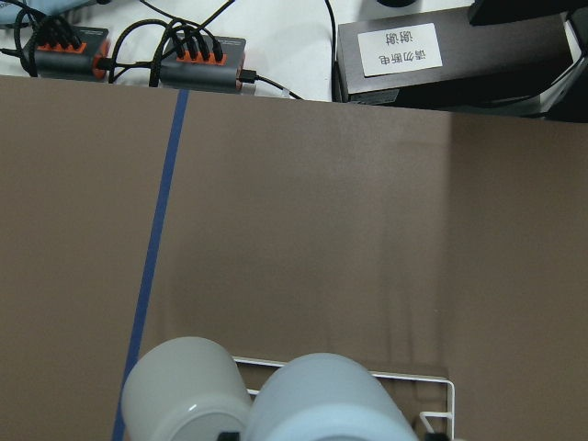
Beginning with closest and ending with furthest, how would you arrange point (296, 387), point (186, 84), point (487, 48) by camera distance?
point (296, 387) < point (487, 48) < point (186, 84)

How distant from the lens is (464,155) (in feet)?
1.237

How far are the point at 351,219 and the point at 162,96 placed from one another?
0.215m

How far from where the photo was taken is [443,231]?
0.367 meters

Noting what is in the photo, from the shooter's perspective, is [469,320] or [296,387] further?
[469,320]

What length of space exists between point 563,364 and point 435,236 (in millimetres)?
142

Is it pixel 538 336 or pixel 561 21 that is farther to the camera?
pixel 561 21

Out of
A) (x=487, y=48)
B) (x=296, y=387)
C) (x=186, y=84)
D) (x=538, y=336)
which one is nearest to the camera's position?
(x=296, y=387)

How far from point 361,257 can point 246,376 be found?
0.139 meters

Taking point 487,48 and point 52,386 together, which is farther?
point 487,48

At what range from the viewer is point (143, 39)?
530mm

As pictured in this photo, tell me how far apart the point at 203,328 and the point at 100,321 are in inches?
3.64

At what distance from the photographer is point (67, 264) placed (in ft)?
1.261

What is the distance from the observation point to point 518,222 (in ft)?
1.196

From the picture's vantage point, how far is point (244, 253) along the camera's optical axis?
375 mm

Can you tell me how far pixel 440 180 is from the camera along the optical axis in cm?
37.5

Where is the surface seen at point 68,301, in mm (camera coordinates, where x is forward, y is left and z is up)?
(378, 202, -74)

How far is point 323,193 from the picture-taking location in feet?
1.247

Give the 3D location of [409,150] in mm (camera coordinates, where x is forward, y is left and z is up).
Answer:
(381, -102, 62)

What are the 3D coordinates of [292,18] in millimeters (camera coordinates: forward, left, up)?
(525, 3, 248)

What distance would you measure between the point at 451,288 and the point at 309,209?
0.456 feet

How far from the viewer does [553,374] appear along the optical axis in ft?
1.122

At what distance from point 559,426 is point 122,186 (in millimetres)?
422
